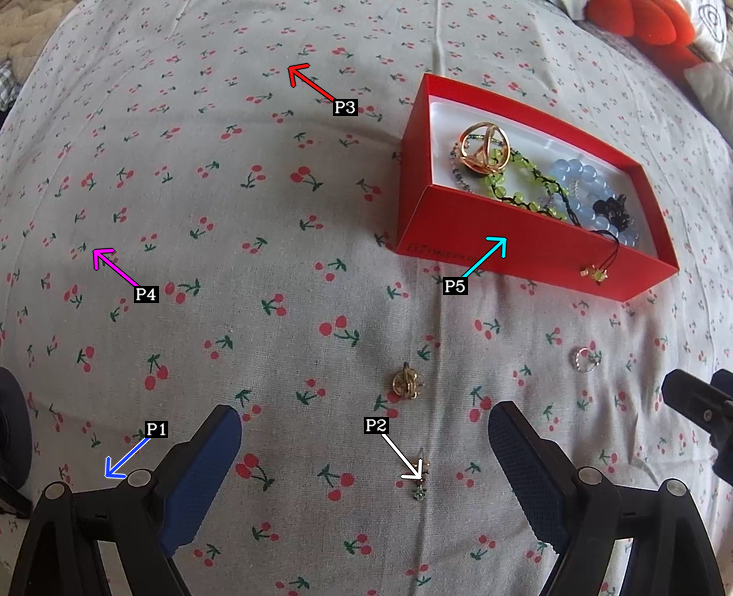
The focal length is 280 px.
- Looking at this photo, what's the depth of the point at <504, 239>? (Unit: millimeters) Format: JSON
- {"value_mm": 153}
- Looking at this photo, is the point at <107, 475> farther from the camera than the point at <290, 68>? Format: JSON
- {"value": false}
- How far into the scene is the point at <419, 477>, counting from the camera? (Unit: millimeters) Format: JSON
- {"value_mm": 139}
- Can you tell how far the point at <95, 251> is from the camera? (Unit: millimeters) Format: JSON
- {"value_mm": 149}
